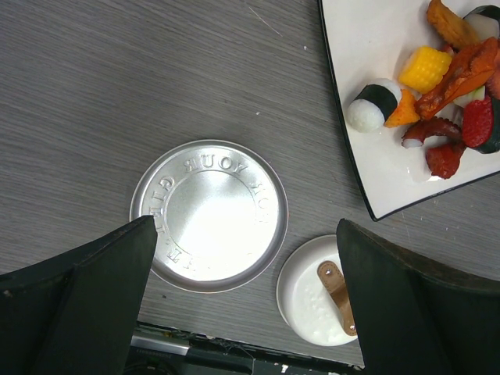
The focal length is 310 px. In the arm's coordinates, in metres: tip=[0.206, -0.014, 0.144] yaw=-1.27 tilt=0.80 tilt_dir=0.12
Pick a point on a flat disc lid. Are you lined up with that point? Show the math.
Flat disc lid: pixel (209, 215)
Spot straight below the gripper: (219, 193)
Gap right in the picture ≈ -0.009 m
Gap up in the picture ≈ -0.020 m
Picture right, in the arm's axes = (cos(yaw), sin(yaw)) = (cos(-1.27), sin(-1.27)) = (0.296, -0.955)
Picture up, in the arm's axes = (-sin(yaw), cos(yaw)) = (0.955, 0.296)
Move = gap right × picture right + gap up × picture up = -0.009 × (0.296, -0.955) + (-0.020) × (0.955, 0.296) = (-0.022, 0.003) m
New position = tip + move = (0.206, -0.014) + (-0.022, 0.003) = (0.184, -0.011) m
Length of the move = √((-0.022)² + 0.003²) = 0.022 m
Lined up (within 0.02 m)? 0.022 ≥ 0.02, so no
